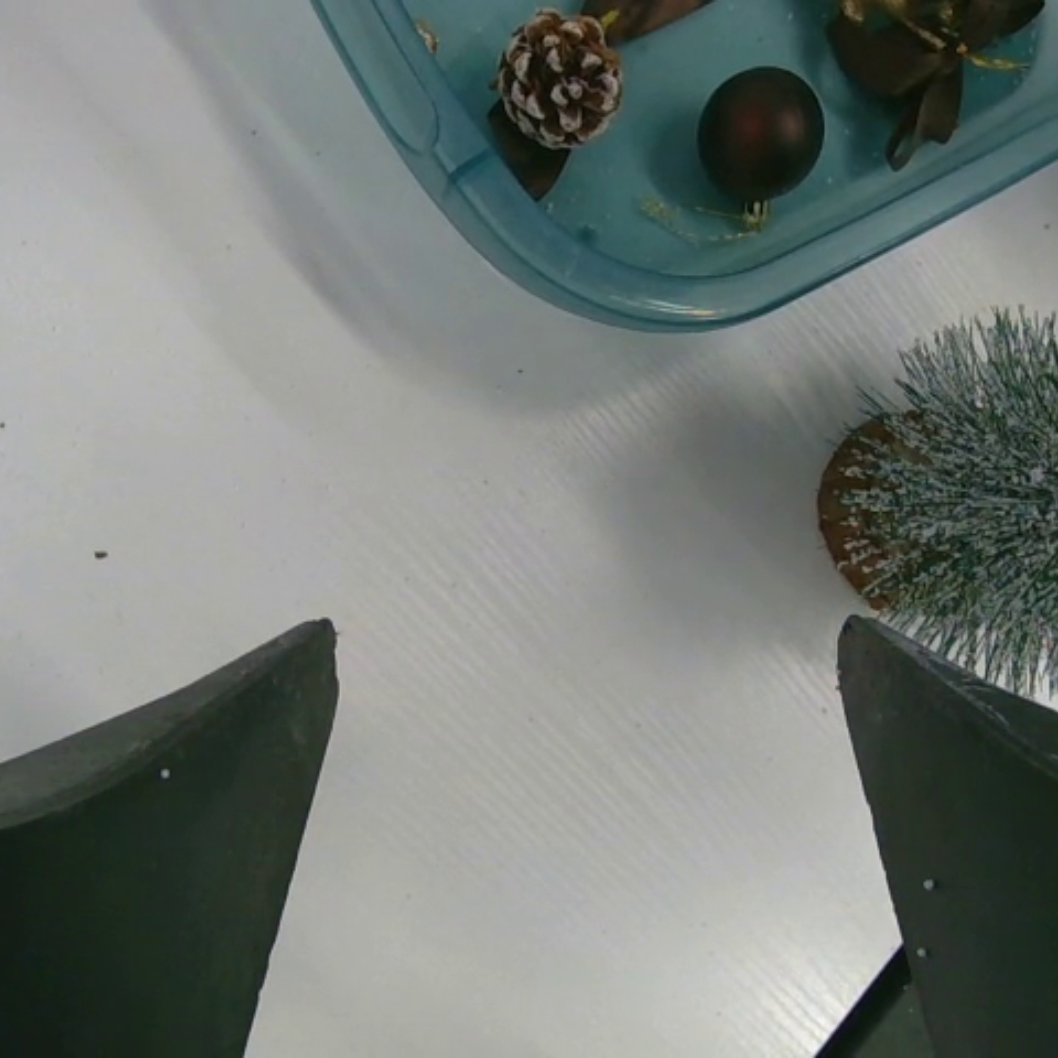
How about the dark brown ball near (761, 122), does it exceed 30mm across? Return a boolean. true
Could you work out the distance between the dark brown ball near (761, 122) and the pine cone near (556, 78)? around 76mm
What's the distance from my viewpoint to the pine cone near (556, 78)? around 297mm
